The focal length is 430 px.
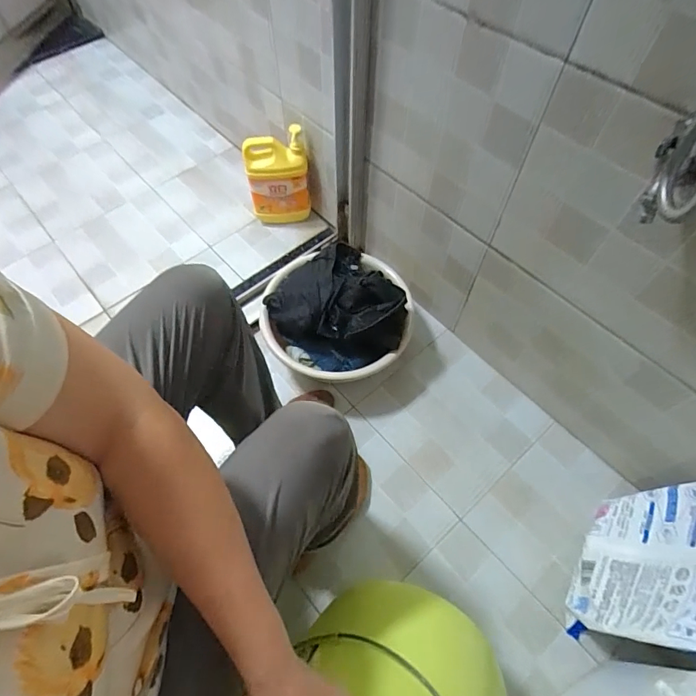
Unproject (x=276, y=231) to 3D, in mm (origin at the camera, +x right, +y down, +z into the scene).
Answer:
(-191, -305, 1137)

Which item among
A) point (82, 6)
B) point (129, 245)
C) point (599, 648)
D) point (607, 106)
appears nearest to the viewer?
point (607, 106)

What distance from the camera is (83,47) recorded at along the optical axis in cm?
173.4

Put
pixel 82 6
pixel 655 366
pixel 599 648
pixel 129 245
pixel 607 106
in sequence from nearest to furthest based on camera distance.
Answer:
pixel 607 106 → pixel 655 366 → pixel 599 648 → pixel 129 245 → pixel 82 6

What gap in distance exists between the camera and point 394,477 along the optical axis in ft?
2.824

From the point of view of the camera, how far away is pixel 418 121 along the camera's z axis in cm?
72.4

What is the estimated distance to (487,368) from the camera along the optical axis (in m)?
0.951

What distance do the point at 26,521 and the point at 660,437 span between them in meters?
0.813

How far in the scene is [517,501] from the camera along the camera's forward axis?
82.7cm

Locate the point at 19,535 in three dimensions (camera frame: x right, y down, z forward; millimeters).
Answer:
(-174, 99, 220)

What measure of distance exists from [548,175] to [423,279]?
1.311 feet

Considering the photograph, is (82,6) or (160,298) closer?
(160,298)

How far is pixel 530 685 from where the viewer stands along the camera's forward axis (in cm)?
67.4

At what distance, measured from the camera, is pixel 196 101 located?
1416 millimetres

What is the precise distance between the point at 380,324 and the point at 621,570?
0.549 meters

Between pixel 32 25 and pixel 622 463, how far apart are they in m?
2.639

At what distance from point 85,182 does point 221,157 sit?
410 millimetres

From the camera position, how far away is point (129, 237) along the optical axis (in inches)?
45.06

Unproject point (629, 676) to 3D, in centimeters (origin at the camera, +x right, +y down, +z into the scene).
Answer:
(41.9, 49.0, 65.5)

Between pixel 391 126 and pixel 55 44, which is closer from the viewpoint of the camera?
pixel 391 126

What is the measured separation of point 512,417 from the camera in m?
0.902

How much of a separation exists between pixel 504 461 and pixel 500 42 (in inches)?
27.10

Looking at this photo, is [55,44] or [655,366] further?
[55,44]
